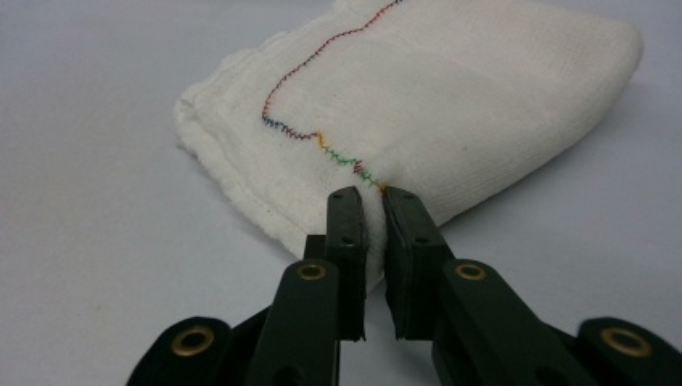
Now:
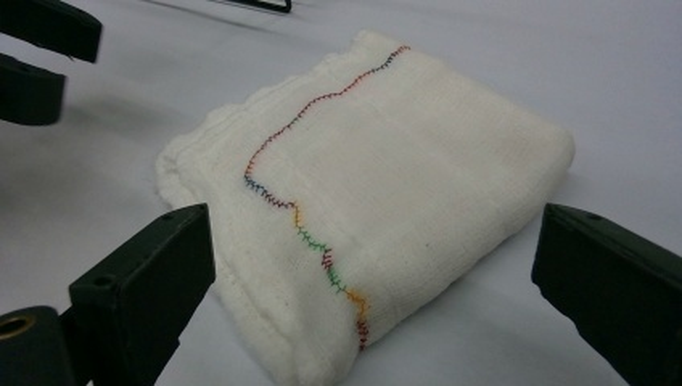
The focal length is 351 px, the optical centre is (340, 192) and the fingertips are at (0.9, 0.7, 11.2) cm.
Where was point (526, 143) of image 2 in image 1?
[582, 49]
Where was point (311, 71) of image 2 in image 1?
[329, 9]
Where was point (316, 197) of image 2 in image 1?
[340, 123]
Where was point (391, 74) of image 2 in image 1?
[417, 3]
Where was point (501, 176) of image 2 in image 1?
[553, 85]
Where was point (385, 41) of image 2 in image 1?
out of view
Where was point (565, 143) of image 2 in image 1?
[631, 38]
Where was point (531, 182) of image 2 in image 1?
[590, 87]
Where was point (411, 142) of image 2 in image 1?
[447, 67]
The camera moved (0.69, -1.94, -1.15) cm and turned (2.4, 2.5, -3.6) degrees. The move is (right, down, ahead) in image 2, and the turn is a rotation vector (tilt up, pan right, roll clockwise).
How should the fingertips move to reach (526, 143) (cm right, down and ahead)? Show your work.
In image 1: (582, 49)
Lens distortion: small
Corrected for the turn = (582, 49) rotated by (-2.4, -2.5, 3.6) degrees = (564, 84)
Disparity in y = 84 − 143 = -59 px
Pixels from centre = 84 − 192 = -108 px
Depth = (focal length × move down − pixels from centre × move ahead) ÷ disparity = (351 × (-1.94) − (-108) × (-1.15)) ÷ (-59) = (-680.94 − 124.2) ÷ (-59) = -805.14 ÷ (-59) = 13.6 cm
Right of the camera = (x − centre x) × depth ÷ focal length = (526 − 340) × 13.6 ÷ 351 = 7.2 cm
Down from the camera = (y − centre y) × depth ÷ focal length = (143 − 192) × 13.6 ÷ 351 = -1.9 cm
Offset = (right, down, depth) − fingertips = (7.2, -1.9, 13.6) − (0.9, 0.7, 11.2) = (6.3, -2.6, 2.4) cm
Is that point where the fingertips would close? no
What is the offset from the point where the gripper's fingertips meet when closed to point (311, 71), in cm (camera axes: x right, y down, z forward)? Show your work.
In image 1: (329, 9)
Lens distortion: small
Corrected for the turn = (329, 9) rotated by (-2.4, -2.5, 3.6) degrees = (325, 26)
Disparity in y = 26 − 71 = -45 px
Pixels from centre = 26 − 192 = -166 px
Depth = (focal length × move down − pixels from centre × move ahead) ÷ disparity = (351 × (-1.94) − (-166) × (-1.15)) ÷ (-45) = (-680.94 − 190.9) ÷ (-45) = -871.84 ÷ (-45) = 19.4 cm
Right of the camera = (x − centre x) × depth ÷ focal length = (311 − 340) × 19.4 ÷ 351 = -1.6 cm
Down from the camera = (y − centre y) × depth ÷ focal length = (71 − 192) × 19.4 ÷ 351 = -6.7 cm
Offset = (right, down, depth) − fingertips = (-1.6, -6.7, 19.4) − (0.9, 0.7, 11.2) = (-2.5, -7.4, 8.2) cm
Is that point where the fingertips would close? no
